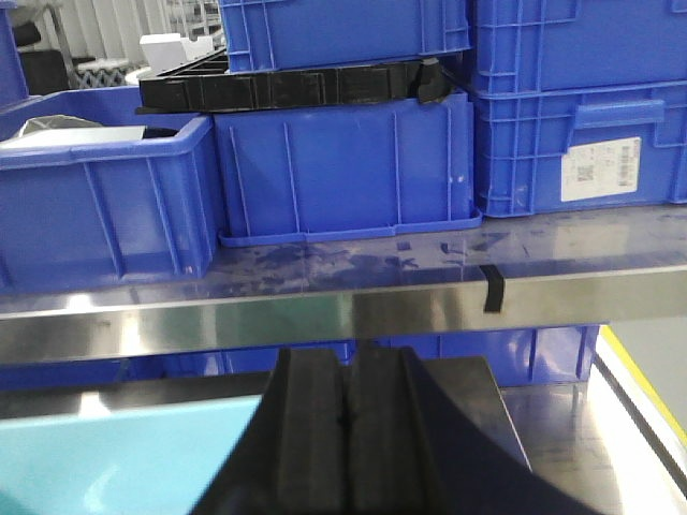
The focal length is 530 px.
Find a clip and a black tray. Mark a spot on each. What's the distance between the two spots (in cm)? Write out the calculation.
Clip: pixel (430, 83), depth ~ 64.3 cm
Black tray: pixel (291, 85), depth ~ 63.7 cm
Difference across the image ~ 16.7 cm
Depth difference = 64.3 - 63.7 = 0.6 cm
Distance = sqrt(difference across the image**2 + depth difference**2) = sqrt(16.7**2 + 0.6**2) = 16.7 cm
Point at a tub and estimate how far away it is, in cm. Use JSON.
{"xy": [108, 467], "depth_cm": 42.2}
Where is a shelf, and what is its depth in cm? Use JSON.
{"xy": [269, 315], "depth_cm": 55.7}
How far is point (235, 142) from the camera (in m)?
0.66
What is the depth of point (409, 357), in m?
0.11
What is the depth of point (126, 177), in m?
0.57
